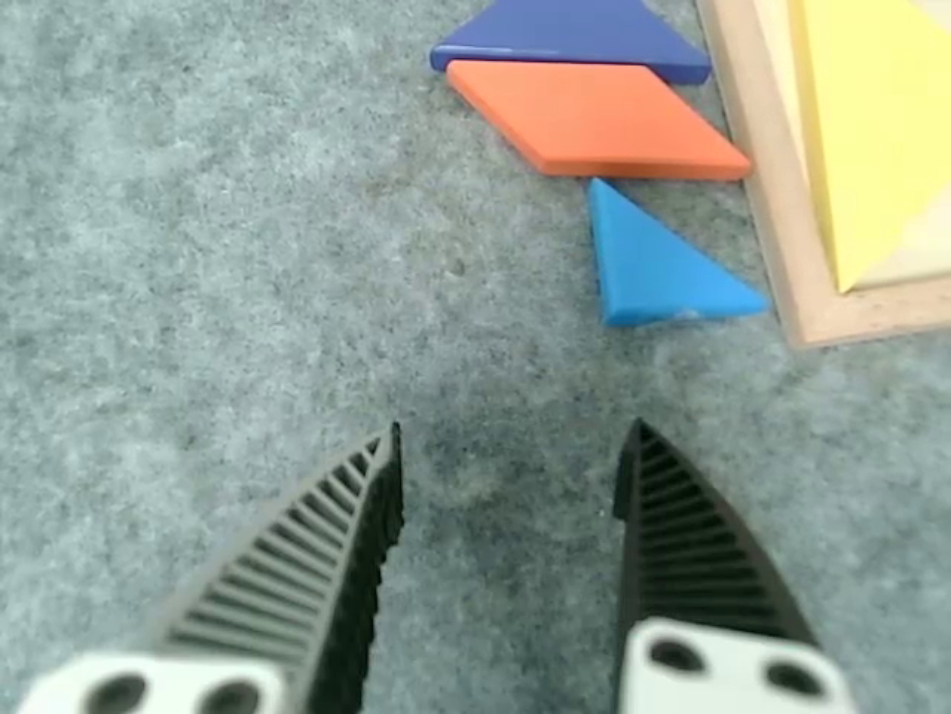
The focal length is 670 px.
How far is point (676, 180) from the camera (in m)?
0.161
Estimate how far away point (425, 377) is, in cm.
15.2
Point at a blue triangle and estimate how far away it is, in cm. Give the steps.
Location: (654, 275)
Opposite edges: (620, 325), (682, 238)
Span in pixels = √((682 - 620)² + (325 - 238)²) = 107 px
Actual span ≈ 2.4 cm
Distance = focal length × actual span / span in pixels = 670 × 2.4 / 107 = 15.0 cm
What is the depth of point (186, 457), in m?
0.149
